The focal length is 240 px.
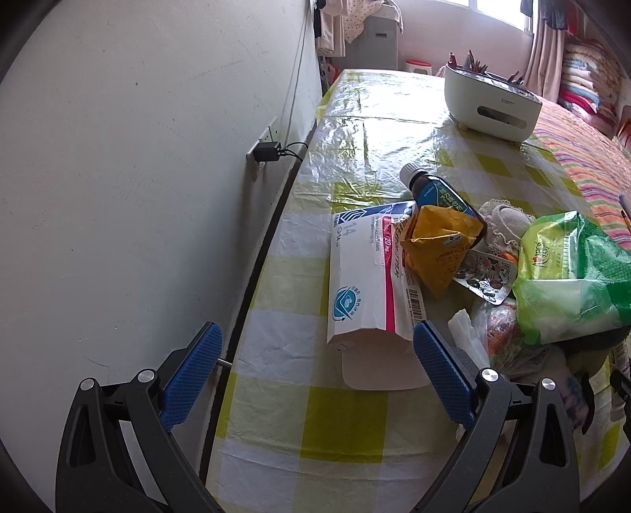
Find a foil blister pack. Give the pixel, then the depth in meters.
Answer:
(485,276), 0.165 meters

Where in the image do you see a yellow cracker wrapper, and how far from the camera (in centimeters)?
(442, 245), 14.8 centimeters

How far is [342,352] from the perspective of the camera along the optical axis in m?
0.169

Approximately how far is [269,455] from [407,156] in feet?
1.227

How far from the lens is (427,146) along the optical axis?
32.5 centimetres

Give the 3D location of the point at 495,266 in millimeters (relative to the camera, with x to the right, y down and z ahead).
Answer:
(143, 6, 155)

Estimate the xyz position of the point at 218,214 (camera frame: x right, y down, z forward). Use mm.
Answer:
(-207, -95, 477)

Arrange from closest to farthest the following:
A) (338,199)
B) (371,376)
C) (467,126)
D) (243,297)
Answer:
(371,376)
(338,199)
(467,126)
(243,297)

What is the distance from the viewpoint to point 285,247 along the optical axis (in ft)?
0.763

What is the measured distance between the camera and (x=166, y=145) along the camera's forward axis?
0.300 m

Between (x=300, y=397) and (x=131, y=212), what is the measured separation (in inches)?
12.19

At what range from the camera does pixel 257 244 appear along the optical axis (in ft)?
2.232

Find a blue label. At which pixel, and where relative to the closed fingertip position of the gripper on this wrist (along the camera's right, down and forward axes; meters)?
(434, 190), offset (0.112, -0.101, 0.076)

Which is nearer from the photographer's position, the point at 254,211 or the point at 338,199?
the point at 338,199

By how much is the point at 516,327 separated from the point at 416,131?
366 millimetres

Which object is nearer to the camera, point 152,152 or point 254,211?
point 152,152

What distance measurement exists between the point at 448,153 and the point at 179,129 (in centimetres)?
43.8

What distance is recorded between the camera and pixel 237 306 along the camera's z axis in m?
0.584

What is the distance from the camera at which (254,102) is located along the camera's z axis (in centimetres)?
54.8

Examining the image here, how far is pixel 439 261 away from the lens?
6.19 inches

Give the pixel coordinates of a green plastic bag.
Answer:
(572, 276)
